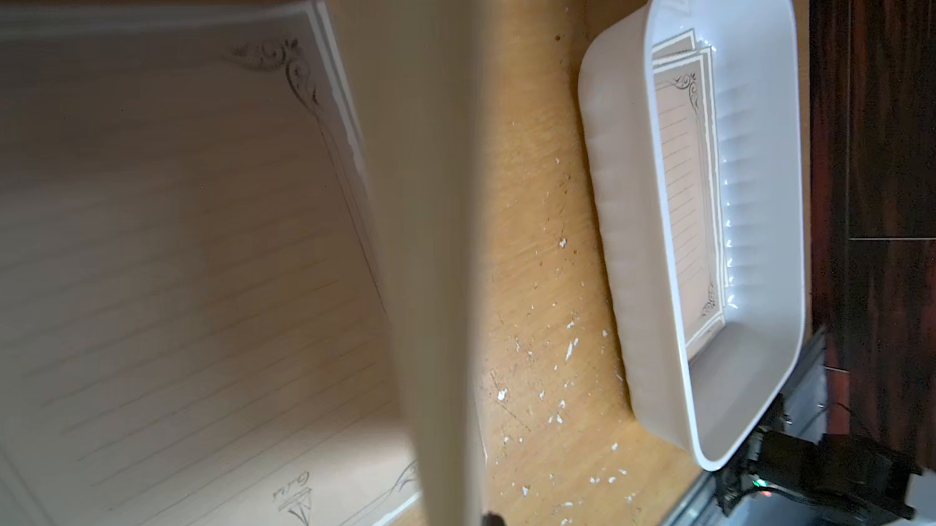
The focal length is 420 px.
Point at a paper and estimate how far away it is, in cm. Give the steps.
Location: (684, 73)
Endpoints: (681, 54), (701, 349)
Size in pixels = sqrt((701 - 681)^2 + (349 - 54)^2) = 296 px
Real size ≈ 27.9 cm
Distance from the camera = focal length * real size / size in pixels = 420 * 27.9 / 296 = 39.6 cm
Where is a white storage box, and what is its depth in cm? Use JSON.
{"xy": [721, 11], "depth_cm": 33.8}
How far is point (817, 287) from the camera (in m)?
0.69
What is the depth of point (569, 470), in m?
0.35
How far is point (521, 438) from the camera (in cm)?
31.1
